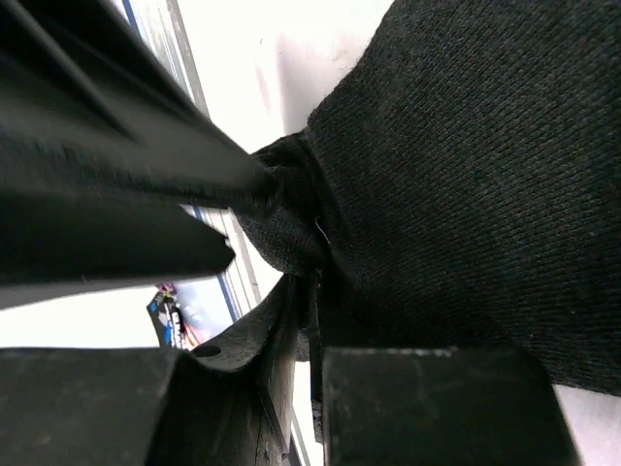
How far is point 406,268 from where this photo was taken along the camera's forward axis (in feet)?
0.35

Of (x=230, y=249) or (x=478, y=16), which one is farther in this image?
(x=230, y=249)

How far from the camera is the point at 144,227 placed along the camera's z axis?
0.10 m

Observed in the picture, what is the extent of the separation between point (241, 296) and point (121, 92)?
0.24 meters

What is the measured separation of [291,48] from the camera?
123mm

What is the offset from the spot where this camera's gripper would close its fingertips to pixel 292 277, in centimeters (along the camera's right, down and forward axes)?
(-0.4, -0.2, -0.9)

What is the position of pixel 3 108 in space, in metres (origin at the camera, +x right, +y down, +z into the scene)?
(-0.051, -0.020, 0.061)

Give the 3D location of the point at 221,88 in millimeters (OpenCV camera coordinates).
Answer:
(-46, -68, 181)

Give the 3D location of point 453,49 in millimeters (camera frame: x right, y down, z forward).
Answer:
(27, -36, 75)

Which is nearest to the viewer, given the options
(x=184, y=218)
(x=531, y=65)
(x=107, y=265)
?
(x=531, y=65)

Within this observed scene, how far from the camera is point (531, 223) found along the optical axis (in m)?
0.08

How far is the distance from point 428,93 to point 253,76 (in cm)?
9.0

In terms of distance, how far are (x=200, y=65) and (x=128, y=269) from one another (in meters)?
0.14

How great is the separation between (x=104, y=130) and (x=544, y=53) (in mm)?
81

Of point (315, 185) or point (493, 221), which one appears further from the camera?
point (315, 185)

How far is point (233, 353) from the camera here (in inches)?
2.85

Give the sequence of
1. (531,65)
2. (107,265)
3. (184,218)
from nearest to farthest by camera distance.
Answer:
(531,65) < (107,265) < (184,218)

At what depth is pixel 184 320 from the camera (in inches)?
30.62

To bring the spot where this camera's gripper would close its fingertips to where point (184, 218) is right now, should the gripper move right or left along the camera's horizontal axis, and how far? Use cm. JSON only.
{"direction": "left", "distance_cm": 3.4}

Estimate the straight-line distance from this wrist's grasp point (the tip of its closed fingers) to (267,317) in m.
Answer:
0.05

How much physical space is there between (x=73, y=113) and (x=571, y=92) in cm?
8.9

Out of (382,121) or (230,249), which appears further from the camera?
(230,249)

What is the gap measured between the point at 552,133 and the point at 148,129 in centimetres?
8.0

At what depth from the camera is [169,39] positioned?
0.684 feet

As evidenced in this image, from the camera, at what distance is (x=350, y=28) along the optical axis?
0.10 m

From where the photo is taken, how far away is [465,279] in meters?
0.09

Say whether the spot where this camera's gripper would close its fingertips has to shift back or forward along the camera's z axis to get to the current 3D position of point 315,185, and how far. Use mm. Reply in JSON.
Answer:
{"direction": "back", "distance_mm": 25}
